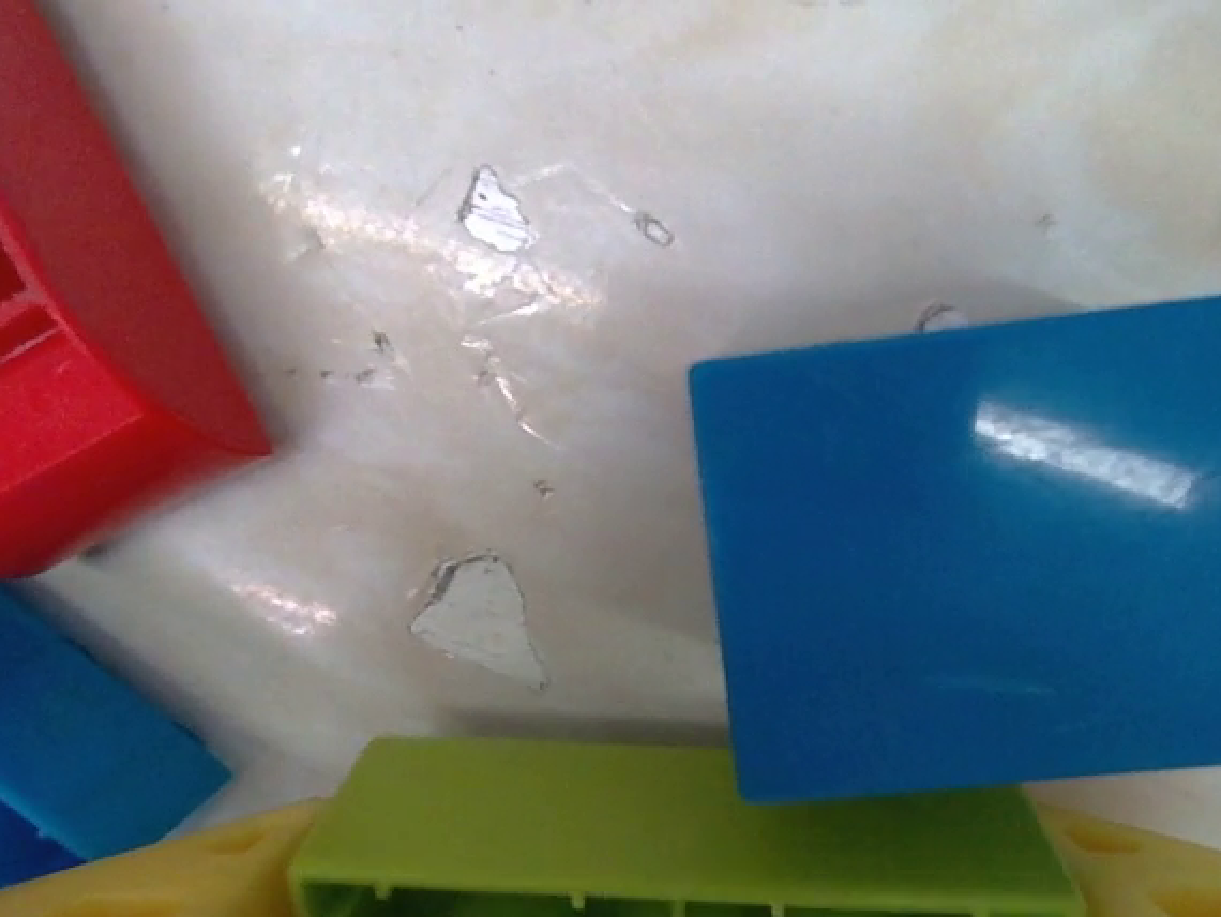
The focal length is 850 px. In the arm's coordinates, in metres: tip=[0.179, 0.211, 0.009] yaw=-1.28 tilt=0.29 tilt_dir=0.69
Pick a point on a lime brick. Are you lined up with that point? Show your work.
Lime brick: at (682, 858)
Where the gripper would land: (665, 841)
Offset right in the image ≈ 0.003 m
Offset up in the image ≈ 0.011 m (as if seen from straight overhead; perspective puts the point's pixel below the landing spot)
Image right, in the arm's axes = (cos(yaw), sin(yaw)) = (cos(-1.28), sin(-1.28)) = (0.287, -0.958)
Image up, in the arm's axes = (-sin(yaw), cos(yaw)) = (0.958, 0.287)
Move = offset right * image right + offset up * image up = 0.003 * (0.287, -0.958) + 0.011 * (0.958, 0.287) = (0.011, 0.000) m
New position = tip + move = (0.179, 0.211) + (0.011, 0.000) = (0.190, 0.211) m
Distance to move = sqrt(0.011^2 + 0.000^2) = 0.011 m
Lined up (within 0.02 m)? 0.011 < 0.02, so yes
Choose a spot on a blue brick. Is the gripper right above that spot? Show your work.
Blue brick: at (1014, 549)
Where the gripper would land: (665, 841)
Offset right in the image ≈ 0.027 m
Offset up in the image ≈ 0.040 m
Image right, in the arm's axes = (cos(yaw), sin(yaw)) = (cos(-1.28), sin(-1.28)) = (0.287, -0.958)
Image up, in the arm's axes = (-sin(yaw), cos(yaw)) = (0.958, 0.287)
Move = offset right * image right + offset up * image up = 0.027 * (0.287, -0.958) + 0.040 * (0.958, 0.287) = (0.046, -0.014) m
New position = tip + move = (0.179, 0.211) + (0.046, -0.014) = (0.225, 0.197) m
Distance to move = sqrt(0.046^2 + (-0.014)^2) = 0.048 m
Lined up (within 0.02 m)? 0.048 >= 0.02, so no
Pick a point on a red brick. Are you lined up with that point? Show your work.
Red brick: at (71, 365)
Where the gripper would land: (665, 841)
Offset right in the image ≈ -0.049 m
Offset up in the image ≈ 0.052 m
Image right, in the arm's axes = (cos(yaw), sin(yaw)) = (cos(-1.28), sin(-1.28)) = (0.287, -0.958)
Image up, in the arm's axes = (-sin(yaw), cos(yaw)) = (0.958, 0.287)
Move = offset right * image right + offset up * image up = -0.049 * (0.287, -0.958) + 0.052 * (0.958, 0.287) = (0.036, 0.062) m
New position = tip + move = (0.179, 0.211) + (0.036, 0.062) = (0.215, 0.273) m
Distance to move = sqrt(0.036^2 + 0.062^2) = 0.072 m
Lined up (within 0.02 m)? 0.072 >= 0.02, so no
